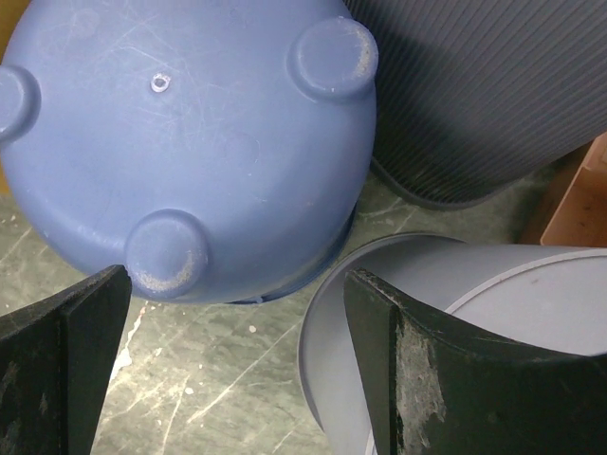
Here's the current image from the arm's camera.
Is the dark grey slatted plastic basket @ 513,75 sitting left or right of the fingertips?
right
Quick check: fingertips to the dark grey slatted plastic basket @ 513,75, along the approach axis, how far? Round it. Write numbers in words.
eleven centimetres
Which way should I jog the tool to line it up with the light grey smooth round bin @ 552,296, left or right?
right
